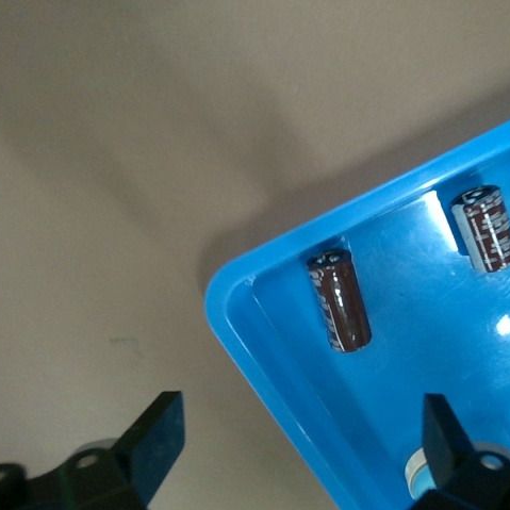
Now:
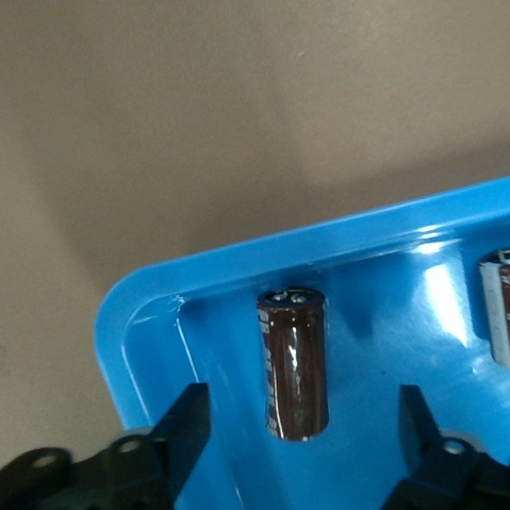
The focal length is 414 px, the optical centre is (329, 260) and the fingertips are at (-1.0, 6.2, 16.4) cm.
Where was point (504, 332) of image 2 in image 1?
[475, 249]
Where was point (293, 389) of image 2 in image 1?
[344, 318]
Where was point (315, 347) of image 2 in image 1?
[353, 288]
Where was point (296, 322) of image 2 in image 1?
[336, 274]
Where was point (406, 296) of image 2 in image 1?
[406, 238]
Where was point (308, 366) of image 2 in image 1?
[350, 301]
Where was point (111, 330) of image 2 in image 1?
[216, 310]
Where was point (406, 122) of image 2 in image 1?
[380, 118]
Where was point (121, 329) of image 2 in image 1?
[222, 307]
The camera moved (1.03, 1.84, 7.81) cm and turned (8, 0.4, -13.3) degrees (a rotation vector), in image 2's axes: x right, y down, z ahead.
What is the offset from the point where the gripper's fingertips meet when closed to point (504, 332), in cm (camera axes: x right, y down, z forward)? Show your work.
Match in image 1: (475, 249)
Lens distortion: small
Without the rotation = (475, 249) rotated by (-8, -0.4, 13.3) degrees = (465, 340)
Disparity in x = 465 - 504 = -39 px
Pixels from centre = 465 - 329 = 136 px
Depth = (focal length · move right - pixels from centre · move ahead) / disparity = (414 · 1.03 - 136 · 7.81) / (-39) = (426.42 - 1062.16) / (-39) = -635.74 / (-39) = 16.3 cm
Right of the camera = (x - centre x) · depth / focal length = (504 - 329) · 16.3 / 414 = 6.9 cm
Down from the camera = (y - centre y) · depth / focal length = (332 - 260) · 16.3 / 414 = 2.8 cm
From the fingertips = (right, down, depth) - fingertips = (6.9, 2.8, 16.3) - (-1.0, 6.2, 16.4) = (7.9, -3.4, -0.1) cm
Would closing now pinch that exact spot? no
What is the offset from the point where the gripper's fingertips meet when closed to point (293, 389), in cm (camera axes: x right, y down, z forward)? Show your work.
Match in image 1: (344, 318)
Lens distortion: small
Without the rotation = (344, 318) rotated by (-8, -0.4, 13.3) degrees = (321, 380)
Disparity in x = 321 - 293 = 28 px
Pixels from centre = 321 - 329 = -8 px
Depth = (focal length · move right - pixels from centre · move ahead) / disparity = (414 · 1.03 - (-8) · 7.81) / 28 = (426.42 - (-62.48)) / 28 = 488.9 / 28 = 17.5 cm
Right of the camera = (x - centre x) · depth / focal length = (293 - 329) · 17.5 / 414 = -1.5 cm
Down from the camera = (y - centre y) · depth / focal length = (389 - 260) · 17.5 / 414 = 5.5 cm
From the fingertips = (right, down, depth) - fingertips = (-1.5, 5.5, 17.5) - (-1.0, 6.2, 16.4) = (-0.5, -0.7, 1.1) cm
Would closing now pinch that exact spot? maybe
